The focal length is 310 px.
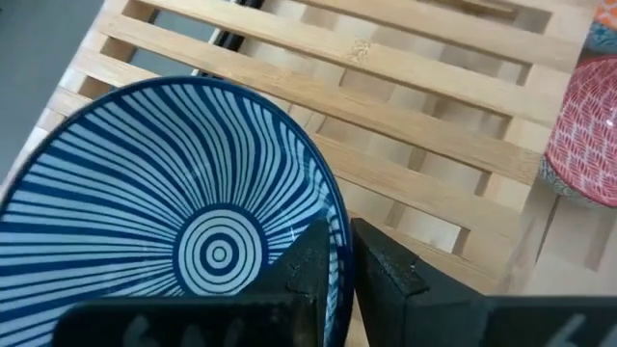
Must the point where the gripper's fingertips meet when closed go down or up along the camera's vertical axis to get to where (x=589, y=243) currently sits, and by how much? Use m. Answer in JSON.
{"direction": "down", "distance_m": 0.039}

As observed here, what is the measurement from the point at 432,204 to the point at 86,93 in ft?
0.667

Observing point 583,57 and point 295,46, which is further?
point 583,57

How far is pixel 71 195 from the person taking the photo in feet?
0.402

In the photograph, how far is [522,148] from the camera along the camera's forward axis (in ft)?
0.442

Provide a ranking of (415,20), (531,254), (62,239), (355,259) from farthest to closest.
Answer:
(531,254) → (415,20) → (62,239) → (355,259)

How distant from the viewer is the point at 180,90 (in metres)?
0.113

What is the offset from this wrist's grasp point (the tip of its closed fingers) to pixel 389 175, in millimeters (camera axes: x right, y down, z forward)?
(25, -19, 32)

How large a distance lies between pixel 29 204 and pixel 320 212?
0.109 meters

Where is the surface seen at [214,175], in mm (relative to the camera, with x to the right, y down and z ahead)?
(-41, 0, 133)

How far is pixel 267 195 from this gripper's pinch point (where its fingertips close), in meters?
0.036

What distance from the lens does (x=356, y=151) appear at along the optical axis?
14.6cm

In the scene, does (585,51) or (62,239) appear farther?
(585,51)

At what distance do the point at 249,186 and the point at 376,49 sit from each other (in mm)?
91

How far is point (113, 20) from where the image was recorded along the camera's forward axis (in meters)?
0.190

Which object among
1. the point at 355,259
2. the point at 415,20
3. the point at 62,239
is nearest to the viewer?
the point at 355,259

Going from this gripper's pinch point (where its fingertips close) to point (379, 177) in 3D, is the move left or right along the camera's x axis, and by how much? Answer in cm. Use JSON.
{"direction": "right", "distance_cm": 2.1}

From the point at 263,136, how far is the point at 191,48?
9.8 centimetres

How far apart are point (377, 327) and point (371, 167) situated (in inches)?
3.09

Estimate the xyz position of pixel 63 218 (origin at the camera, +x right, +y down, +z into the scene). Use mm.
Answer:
(-97, 16, 121)

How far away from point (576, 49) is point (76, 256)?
0.231m

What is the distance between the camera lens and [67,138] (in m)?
0.118

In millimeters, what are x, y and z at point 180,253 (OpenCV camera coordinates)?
(-57, 34, 137)

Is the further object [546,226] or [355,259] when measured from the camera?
[546,226]

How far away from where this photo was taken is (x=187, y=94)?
0.114 metres

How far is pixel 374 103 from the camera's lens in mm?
149

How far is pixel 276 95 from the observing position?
161 mm
